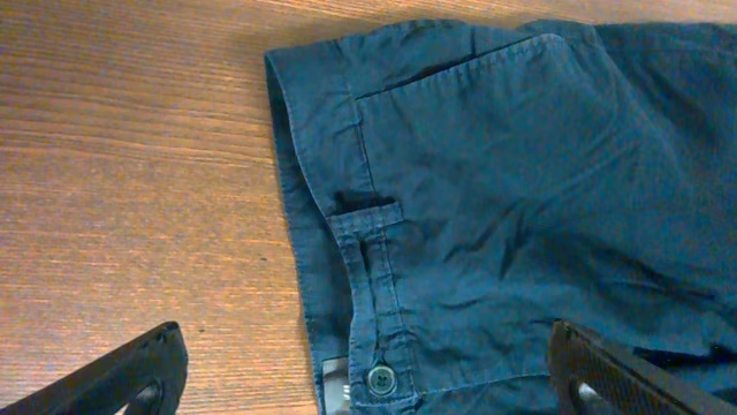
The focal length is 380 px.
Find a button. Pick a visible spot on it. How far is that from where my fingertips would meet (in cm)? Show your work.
Where the fingertips would meet: at (366, 341), depth ~ 9.5 cm
Button: at (379, 378), depth ~ 21.8 cm
Forward = object depth - fingertip depth = 21.8 - 9.5 = 12.3 cm
Right of the fingertips ~ 0.6 cm
Down from the fingertips ~ 6.6 cm
Straight-line distance = sqrt(forward**2 + right**2 + down**2) = sqrt(12.3**2 + 0.6**2 + 6.6**2) = 14.0 cm
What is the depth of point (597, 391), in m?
0.076
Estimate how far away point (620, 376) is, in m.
0.069
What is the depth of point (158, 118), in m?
0.217
